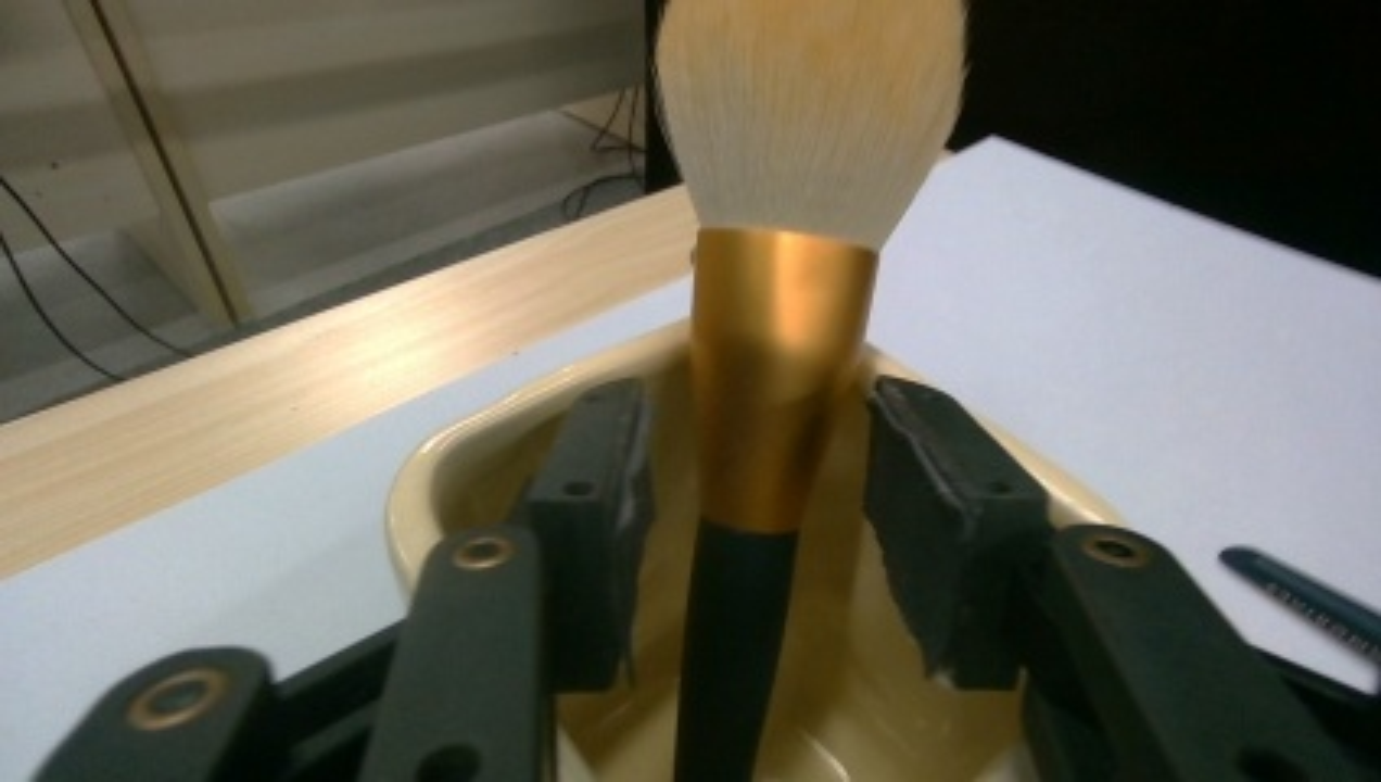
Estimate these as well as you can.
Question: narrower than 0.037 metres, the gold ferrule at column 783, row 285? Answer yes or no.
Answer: Yes.

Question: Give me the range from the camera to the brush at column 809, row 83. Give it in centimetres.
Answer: 7.9 centimetres.

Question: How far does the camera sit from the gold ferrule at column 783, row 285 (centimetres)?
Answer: 8.4 centimetres.

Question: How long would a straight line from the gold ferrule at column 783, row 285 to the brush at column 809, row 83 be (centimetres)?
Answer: 2.3 centimetres.

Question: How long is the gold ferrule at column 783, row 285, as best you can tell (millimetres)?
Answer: 37 millimetres.

